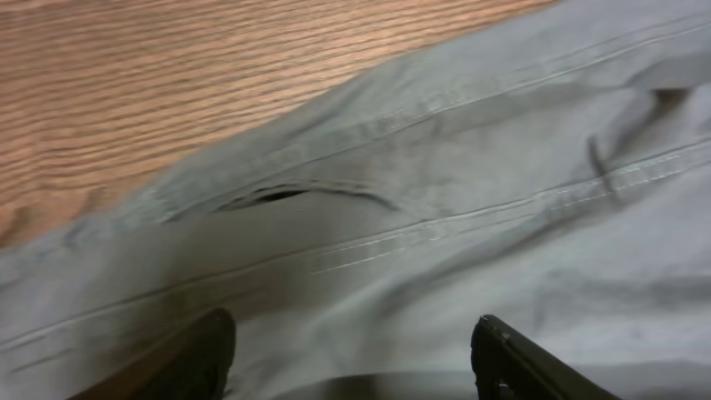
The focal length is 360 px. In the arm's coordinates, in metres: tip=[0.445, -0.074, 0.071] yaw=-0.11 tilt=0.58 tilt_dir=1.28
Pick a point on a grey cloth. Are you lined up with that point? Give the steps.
Grey cloth: pixel (482, 183)
Where the gripper would land: (336, 289)
Error right in the picture: about 0.075 m
Error up in the picture: about 0.054 m
Picture right, in the arm's axes = (cos(yaw), sin(yaw)) = (cos(-0.11), sin(-0.11)) = (0.994, -0.110)
Picture up, in the arm's axes = (-sin(yaw), cos(yaw)) = (0.110, 0.994)
Move = error right * picture right + error up * picture up = 0.075 * (0.994, -0.110) + 0.054 * (0.110, 0.994) = (0.080, 0.045) m
New position = tip + move = (0.445, -0.074) + (0.080, 0.045) = (0.525, -0.029) m
Distance to move = sqrt(0.080^2 + 0.045^2) = 0.092 m
Lined up (within 0.02 m)? 0.092 >= 0.02, so no
